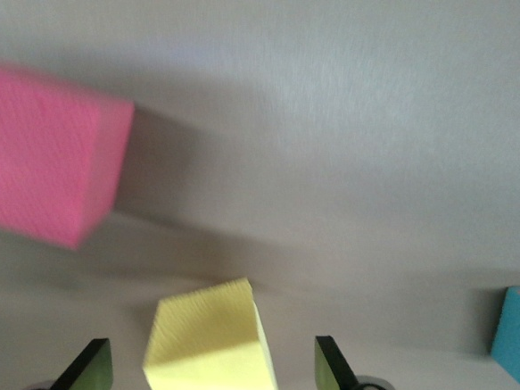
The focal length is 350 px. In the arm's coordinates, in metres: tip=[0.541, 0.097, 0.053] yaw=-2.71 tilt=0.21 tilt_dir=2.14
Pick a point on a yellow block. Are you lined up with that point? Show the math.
Yellow block: at (208, 365)
Where the gripper would land: (214, 337)
Offset right in the image ≈ -0.002 m
Offset up in the image ≈ -0.008 m
Image right, in the arm's axes = (cos(yaw), sin(yaw)) = (cos(-2.71), sin(-2.71)) = (-0.908, -0.418)
Image up, in the arm's axes = (-sin(yaw), cos(yaw)) = (0.418, -0.908)
Move = offset right × image right + offset up × image up = -0.002 × (-0.908, -0.418) + (-0.008) × (0.418, -0.908) = (-0.002, 0.008) m
Goal = tip + move = (0.541, 0.097) + (-0.002, 0.008) = (0.539, 0.105) m
Length of the move = √((-0.002)² + 0.008²) = 0.008 m
Lined up (within 0.02 m)? 0.008 < 0.02, so yes
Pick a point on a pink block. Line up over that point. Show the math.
Pink block: at (37, 142)
Where the gripper would land: (214, 337)
Offset right in the image ≈ -0.063 m
Offset up in the image ≈ 0.094 m
Image right, in the arm's axes = (cos(yaw), sin(yaw)) = (cos(-2.71), sin(-2.71)) = (-0.908, -0.418)
Image up, in the arm's axes = (-sin(yaw), cos(yaw)) = (0.418, -0.908)
Move = offset right × image right + offset up × image up = -0.063 × (-0.908, -0.418) + 0.094 × (0.418, -0.908) = (0.096, -0.059) m
Goal = tip + move = (0.541, 0.097) + (0.096, -0.059) = (0.637, 0.038) m
Length of the move = √(0.096² + (-0.059)²) = 0.113 m
Lined up before moving (within 0.02 m)? 0.113 ≥ 0.02, so no
